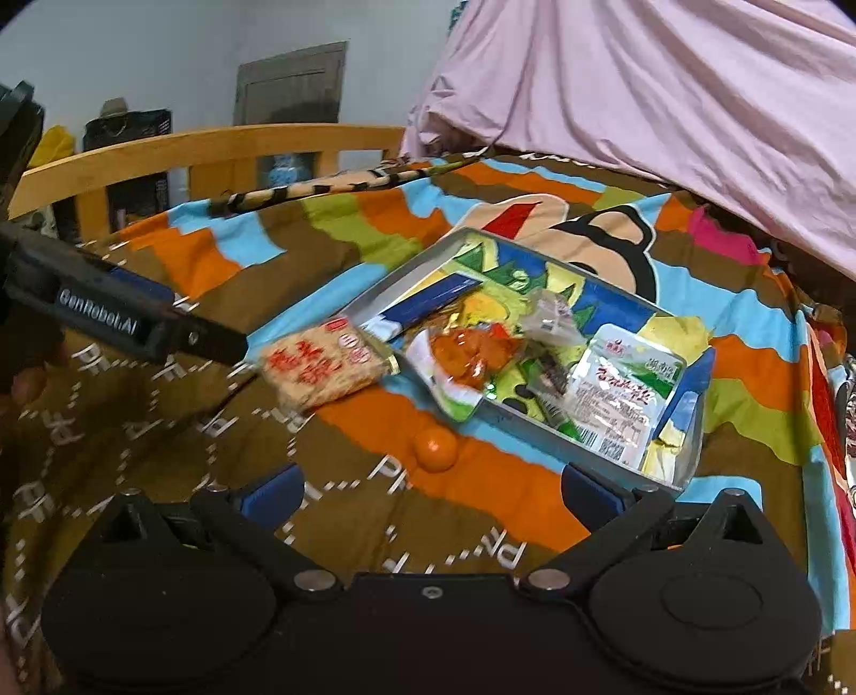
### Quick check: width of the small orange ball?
3.1 cm.

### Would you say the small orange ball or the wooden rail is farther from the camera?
The wooden rail.

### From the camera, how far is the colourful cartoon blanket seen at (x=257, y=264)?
39.0 cm.

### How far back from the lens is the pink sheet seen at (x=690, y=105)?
49.1 cm.

